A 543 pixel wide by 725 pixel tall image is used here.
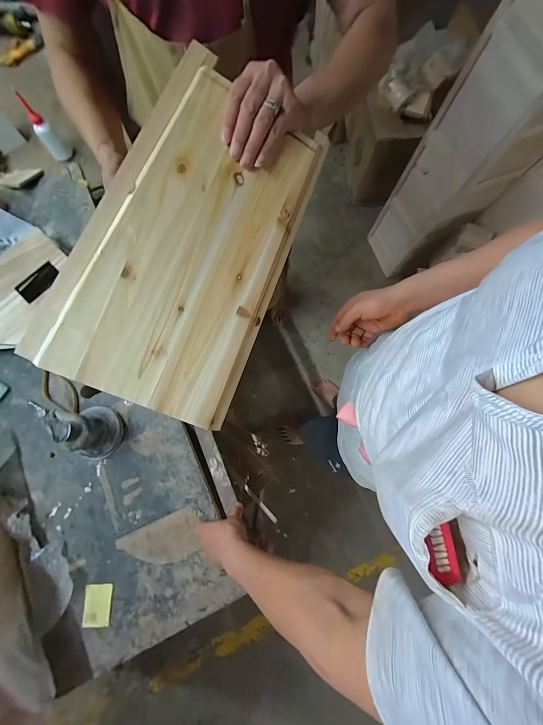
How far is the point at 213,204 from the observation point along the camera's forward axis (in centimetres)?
35.1

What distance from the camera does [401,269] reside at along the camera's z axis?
4.638ft

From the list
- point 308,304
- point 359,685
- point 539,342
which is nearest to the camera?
point 539,342

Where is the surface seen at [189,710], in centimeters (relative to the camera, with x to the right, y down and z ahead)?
(-37.3, 158.9, 122.1)

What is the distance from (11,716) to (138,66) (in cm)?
114.4

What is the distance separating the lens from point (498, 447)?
16.5 cm

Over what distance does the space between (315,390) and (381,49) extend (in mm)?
1197

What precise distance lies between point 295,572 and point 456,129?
1391 millimetres

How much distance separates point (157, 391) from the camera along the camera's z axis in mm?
355

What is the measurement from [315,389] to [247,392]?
1.206 ft

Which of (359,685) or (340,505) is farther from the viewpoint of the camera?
(340,505)

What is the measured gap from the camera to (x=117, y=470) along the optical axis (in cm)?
61.7

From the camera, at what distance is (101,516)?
23.40 inches

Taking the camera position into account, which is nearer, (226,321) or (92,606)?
(226,321)

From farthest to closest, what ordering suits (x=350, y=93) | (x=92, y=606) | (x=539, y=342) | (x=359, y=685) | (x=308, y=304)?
(x=308, y=304) → (x=92, y=606) → (x=350, y=93) → (x=359, y=685) → (x=539, y=342)

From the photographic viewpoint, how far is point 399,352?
334 millimetres

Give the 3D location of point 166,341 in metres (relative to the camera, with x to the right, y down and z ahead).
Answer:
(-0.138, -0.027, 0.352)

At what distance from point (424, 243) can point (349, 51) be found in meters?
1.022

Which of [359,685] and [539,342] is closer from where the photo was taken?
[539,342]

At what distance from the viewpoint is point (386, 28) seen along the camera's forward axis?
1.423 ft

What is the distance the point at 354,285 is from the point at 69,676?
6.008 ft

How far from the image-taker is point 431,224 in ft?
3.710

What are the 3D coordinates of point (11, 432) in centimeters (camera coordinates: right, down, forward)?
(-61.2, 16.5, 62.9)
